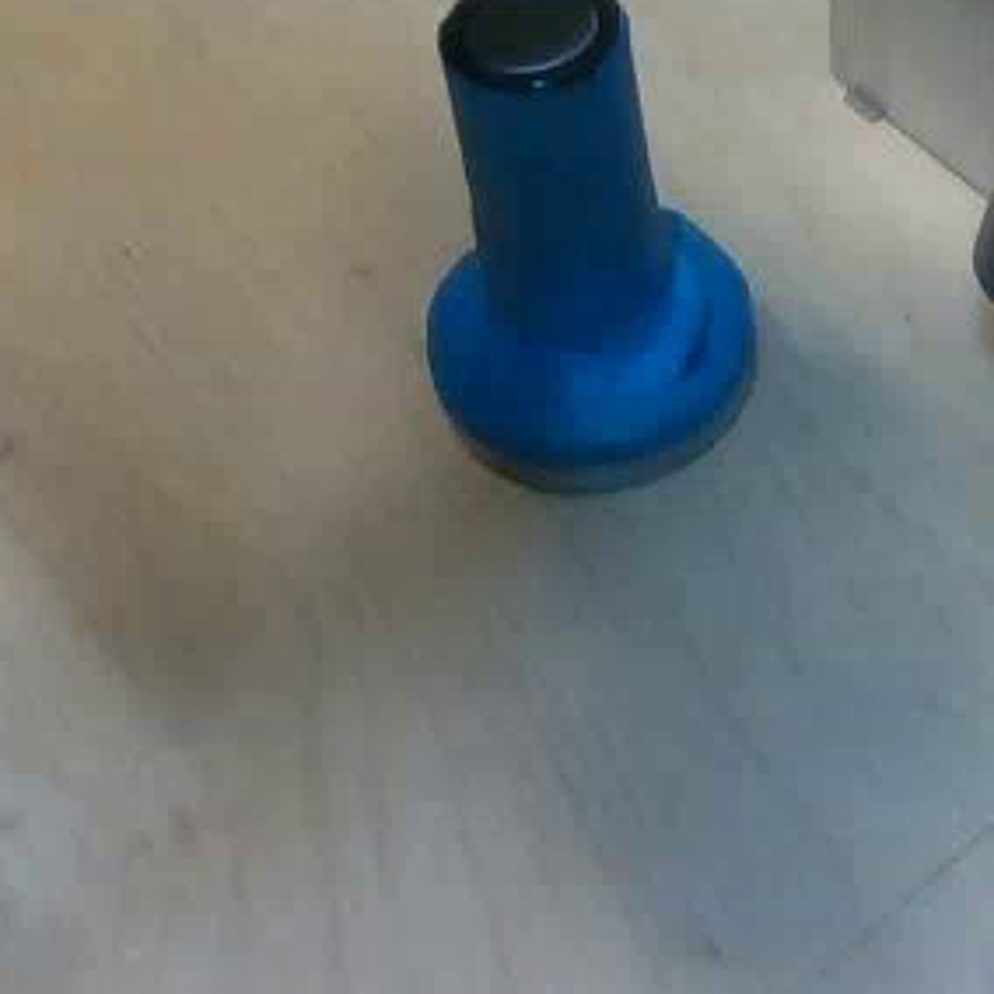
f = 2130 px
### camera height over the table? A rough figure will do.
It's 25cm up.

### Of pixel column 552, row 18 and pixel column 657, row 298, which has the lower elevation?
Pixel column 657, row 298 is lower.

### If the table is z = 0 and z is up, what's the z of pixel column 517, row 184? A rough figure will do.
It's 5cm up.

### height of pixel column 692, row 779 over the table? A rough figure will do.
It's 0cm up.

